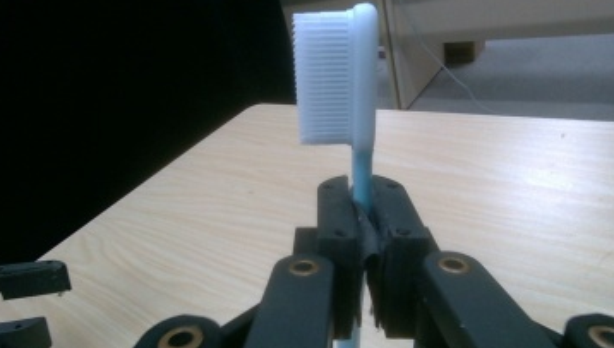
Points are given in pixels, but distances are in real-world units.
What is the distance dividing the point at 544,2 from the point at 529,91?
1.674ft

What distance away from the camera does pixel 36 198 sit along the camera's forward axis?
938mm

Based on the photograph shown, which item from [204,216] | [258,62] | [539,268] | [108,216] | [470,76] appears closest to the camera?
[539,268]

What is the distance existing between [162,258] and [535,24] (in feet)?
4.996

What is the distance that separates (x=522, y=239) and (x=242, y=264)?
23.1 cm

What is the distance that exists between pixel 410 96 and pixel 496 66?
557 mm

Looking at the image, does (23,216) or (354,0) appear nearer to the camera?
(23,216)

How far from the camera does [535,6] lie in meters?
1.307

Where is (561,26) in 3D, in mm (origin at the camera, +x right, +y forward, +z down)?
(916, 1300, -531)

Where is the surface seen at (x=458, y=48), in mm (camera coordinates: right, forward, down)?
(884, 2136, -728)

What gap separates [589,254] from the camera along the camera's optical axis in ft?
0.803

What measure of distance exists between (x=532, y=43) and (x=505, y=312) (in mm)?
2547

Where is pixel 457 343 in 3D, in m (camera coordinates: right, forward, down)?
(0.023, 0.056, 0.026)

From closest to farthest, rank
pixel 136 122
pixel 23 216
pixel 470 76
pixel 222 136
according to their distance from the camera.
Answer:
pixel 222 136
pixel 23 216
pixel 136 122
pixel 470 76

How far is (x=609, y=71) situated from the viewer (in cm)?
165.4

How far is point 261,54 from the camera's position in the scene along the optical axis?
1.511 m

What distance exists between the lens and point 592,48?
73.61 inches

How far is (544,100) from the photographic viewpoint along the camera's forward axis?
63.15 inches

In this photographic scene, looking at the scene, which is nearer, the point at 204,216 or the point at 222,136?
the point at 204,216

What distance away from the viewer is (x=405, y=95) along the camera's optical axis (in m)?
1.863

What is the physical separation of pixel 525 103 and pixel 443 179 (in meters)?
1.567

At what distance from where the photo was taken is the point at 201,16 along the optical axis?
54.94 inches
